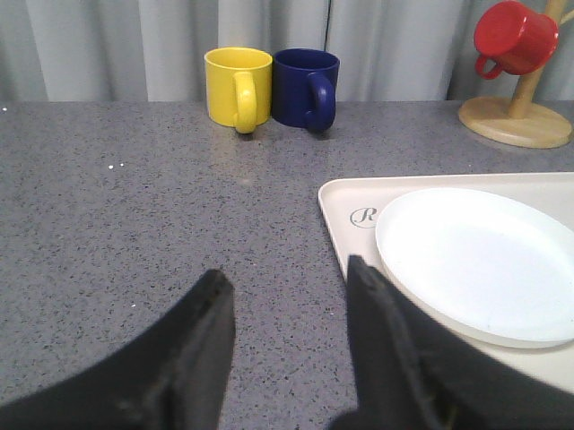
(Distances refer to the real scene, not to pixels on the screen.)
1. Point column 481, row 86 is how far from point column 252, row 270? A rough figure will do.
Approx. 54 centimetres
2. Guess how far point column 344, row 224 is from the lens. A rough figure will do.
Approx. 42 centimetres
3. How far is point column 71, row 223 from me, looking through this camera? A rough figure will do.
Approx. 40 centimetres
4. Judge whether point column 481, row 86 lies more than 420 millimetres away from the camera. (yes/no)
Yes
